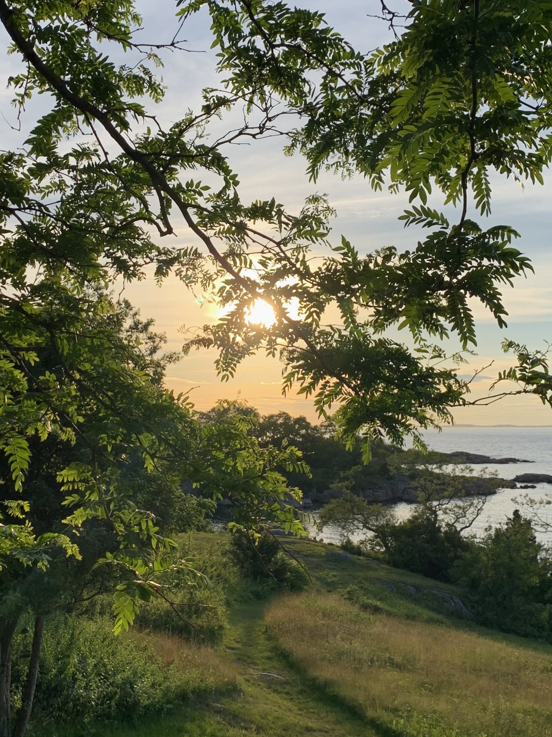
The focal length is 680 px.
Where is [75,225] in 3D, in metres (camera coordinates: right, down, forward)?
(-1.24, -0.88, 4.05)

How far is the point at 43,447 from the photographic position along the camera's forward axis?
12531 millimetres

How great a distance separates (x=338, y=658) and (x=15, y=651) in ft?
30.1

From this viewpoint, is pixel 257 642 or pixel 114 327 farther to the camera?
pixel 257 642

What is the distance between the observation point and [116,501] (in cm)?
467

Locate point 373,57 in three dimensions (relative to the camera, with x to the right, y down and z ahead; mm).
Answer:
(597, -1906, 4056)

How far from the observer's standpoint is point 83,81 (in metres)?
4.23

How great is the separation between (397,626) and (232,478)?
23886mm

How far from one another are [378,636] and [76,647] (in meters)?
11.2

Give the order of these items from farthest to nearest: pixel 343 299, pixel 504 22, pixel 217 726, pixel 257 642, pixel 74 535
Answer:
1. pixel 257 642
2. pixel 217 726
3. pixel 74 535
4. pixel 343 299
5. pixel 504 22

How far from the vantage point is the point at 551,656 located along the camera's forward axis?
1115 inches

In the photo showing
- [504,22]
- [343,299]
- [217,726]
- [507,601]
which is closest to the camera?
[504,22]

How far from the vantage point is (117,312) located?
6412mm

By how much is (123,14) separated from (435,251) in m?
3.65

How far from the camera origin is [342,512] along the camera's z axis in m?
43.6

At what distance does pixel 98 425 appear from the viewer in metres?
4.48

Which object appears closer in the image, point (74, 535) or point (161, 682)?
point (74, 535)

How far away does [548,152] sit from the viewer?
289 centimetres

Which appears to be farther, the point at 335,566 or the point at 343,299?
the point at 335,566

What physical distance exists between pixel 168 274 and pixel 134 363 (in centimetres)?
103

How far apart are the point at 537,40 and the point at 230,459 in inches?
135

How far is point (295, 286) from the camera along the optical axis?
3376mm

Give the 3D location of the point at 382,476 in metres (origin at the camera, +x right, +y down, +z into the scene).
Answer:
(9.27, 9.27, 61.91)
